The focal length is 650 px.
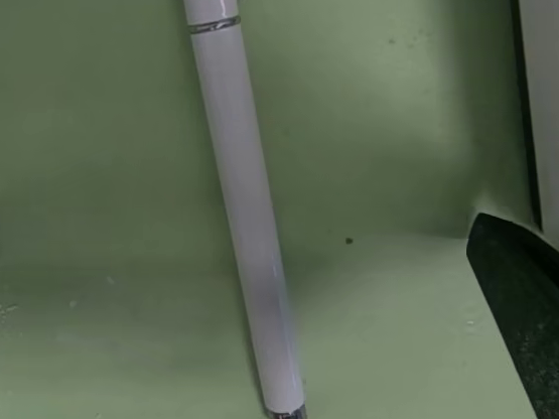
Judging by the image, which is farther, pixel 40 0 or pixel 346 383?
pixel 346 383

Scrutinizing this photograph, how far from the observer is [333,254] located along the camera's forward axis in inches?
5.51

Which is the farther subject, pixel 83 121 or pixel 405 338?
pixel 405 338

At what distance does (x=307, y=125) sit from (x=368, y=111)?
1.2 cm

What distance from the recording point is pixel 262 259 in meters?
0.133

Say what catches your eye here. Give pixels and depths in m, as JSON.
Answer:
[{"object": "white pen", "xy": [236, 155], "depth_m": 0.126}]

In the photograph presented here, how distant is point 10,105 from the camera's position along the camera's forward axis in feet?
0.400

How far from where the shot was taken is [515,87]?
0.132 meters

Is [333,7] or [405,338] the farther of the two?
[405,338]

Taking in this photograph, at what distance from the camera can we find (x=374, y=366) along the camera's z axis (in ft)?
0.493

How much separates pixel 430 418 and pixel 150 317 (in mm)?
70

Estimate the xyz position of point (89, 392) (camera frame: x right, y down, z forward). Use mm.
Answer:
(-45, 43, 145)

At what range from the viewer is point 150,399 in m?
0.147

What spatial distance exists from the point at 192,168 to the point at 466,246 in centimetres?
5.9

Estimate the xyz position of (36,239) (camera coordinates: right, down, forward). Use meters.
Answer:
(-0.051, 0.006, 0.131)

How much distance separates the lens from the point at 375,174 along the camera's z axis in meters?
0.135

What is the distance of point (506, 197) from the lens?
0.140m
